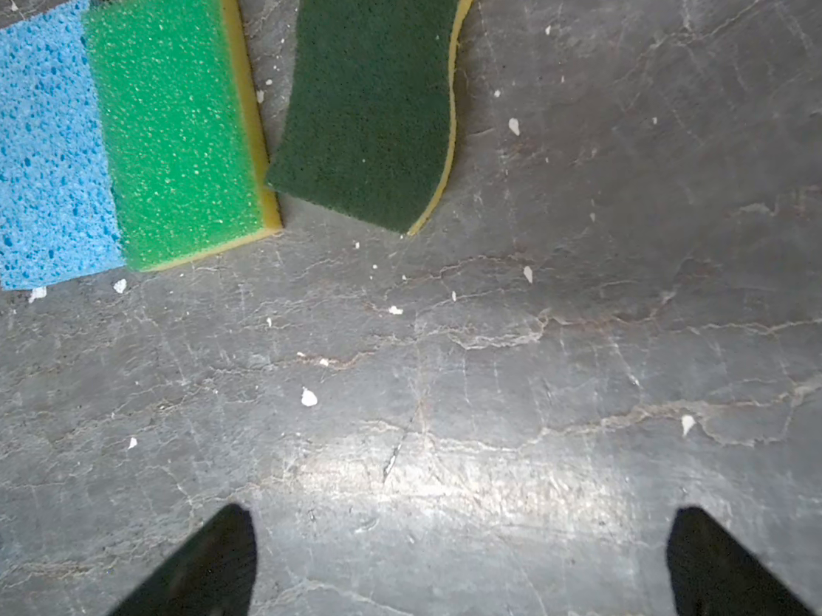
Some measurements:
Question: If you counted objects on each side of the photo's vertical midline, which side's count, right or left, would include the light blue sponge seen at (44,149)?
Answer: left

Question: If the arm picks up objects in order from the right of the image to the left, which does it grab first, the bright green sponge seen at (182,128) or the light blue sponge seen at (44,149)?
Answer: the bright green sponge

